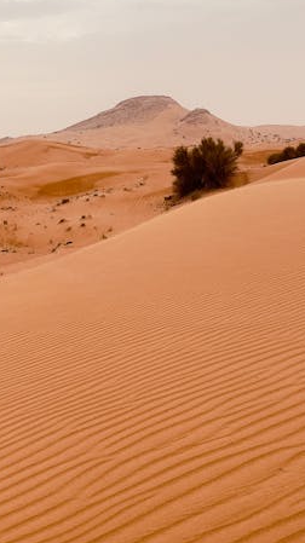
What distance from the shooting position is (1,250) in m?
21.4

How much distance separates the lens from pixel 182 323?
7444mm

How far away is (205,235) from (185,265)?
1.90 metres

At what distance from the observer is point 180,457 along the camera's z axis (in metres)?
3.93

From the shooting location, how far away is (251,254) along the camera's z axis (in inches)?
413

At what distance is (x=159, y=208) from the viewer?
25.8m

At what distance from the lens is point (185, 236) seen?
40.5ft

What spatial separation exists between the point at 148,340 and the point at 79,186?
30.0 metres

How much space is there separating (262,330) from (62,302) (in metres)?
3.62

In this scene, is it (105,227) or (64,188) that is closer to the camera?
(105,227)

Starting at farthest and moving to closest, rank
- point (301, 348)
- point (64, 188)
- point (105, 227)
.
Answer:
point (64, 188)
point (105, 227)
point (301, 348)

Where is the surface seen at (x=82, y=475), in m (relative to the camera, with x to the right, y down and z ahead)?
(-0.40, 1.16, 4.00)

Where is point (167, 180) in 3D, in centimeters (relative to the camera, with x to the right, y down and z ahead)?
(69, -415, 3167)

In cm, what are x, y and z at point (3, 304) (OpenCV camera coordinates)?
(-216, 47, 1000)

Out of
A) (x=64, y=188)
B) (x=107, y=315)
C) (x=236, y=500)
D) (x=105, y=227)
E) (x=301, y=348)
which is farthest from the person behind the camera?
(x=64, y=188)

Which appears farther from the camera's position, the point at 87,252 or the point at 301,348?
the point at 87,252

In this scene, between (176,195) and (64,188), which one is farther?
(64,188)

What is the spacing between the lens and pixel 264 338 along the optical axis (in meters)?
6.34

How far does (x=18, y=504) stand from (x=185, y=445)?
3.28 ft

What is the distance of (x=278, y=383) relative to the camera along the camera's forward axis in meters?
4.96

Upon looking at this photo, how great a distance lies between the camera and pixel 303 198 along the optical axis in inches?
548

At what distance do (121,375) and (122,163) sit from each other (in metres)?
40.3

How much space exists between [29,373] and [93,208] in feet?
67.2
